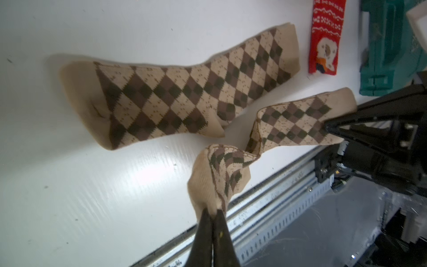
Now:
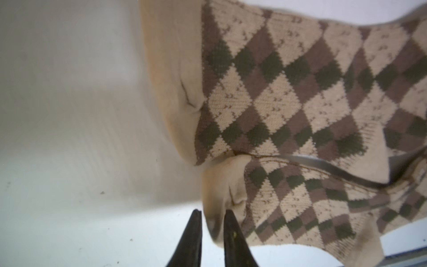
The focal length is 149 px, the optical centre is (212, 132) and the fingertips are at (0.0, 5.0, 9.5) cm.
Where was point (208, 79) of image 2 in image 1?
[110, 102]
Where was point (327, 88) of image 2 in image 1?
[177, 97]
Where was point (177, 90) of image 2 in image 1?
[90, 110]
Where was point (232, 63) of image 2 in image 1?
[122, 92]
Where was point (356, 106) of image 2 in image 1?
[197, 103]
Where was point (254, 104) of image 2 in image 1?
[142, 110]
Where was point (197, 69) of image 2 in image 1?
[101, 98]
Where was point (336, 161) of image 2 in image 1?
[198, 132]
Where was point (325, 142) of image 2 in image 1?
[190, 124]
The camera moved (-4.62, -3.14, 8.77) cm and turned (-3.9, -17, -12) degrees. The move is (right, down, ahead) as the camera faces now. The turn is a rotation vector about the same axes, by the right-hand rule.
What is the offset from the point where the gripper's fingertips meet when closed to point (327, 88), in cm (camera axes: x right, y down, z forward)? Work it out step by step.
Match in image 1: (177, 97)
Lens distortion: small
Corrected for the turn = (177, 97) rotated by (3.9, 17, 12) degrees = (230, 85)
Shift in x = 230 − 327 = -97 px
Pixels from centre = 230 − 212 = 18 px
Depth = (focal length × move right − pixels from centre × move ahead) / shift = (149 × (-4.62) − 18 × 8.77) / (-97) = (-688.38 − 157.86) / (-97) = -846.24 / (-97) = 8.7 cm
Right of the camera ≈ 6.7 cm
Down from the camera ≈ -2.4 cm
From the fingertips = (right, down, depth) − fingertips = (6.7, -2.4, 8.7) − (0.0, 5.0, 9.5) = (6.7, -7.4, -0.8) cm
Between the fingers? no
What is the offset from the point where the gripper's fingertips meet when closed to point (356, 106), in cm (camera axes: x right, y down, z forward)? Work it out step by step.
Match in image 1: (197, 103)
Lens distortion: small
Corrected for the turn = (197, 103) rotated by (3.9, 17, 12) degrees = (249, 94)
Shift in x = 249 − 356 = -107 px
Pixels from centre = 249 − 212 = 37 px
Depth = (focal length × move right − pixels from centre × move ahead) / shift = (149 × (-4.62) − 37 × 8.77) / (-107) = (-688.38 − 324.49) / (-107) = -1012.87 / (-107) = 9.5 cm
Right of the camera ≈ 9.2 cm
Down from the camera ≈ -1.5 cm
From the fingertips = (right, down, depth) − fingertips = (9.2, -1.5, 9.5) − (0.0, 5.0, 9.5) = (9.2, -6.5, 0.0) cm
Between the fingers? no
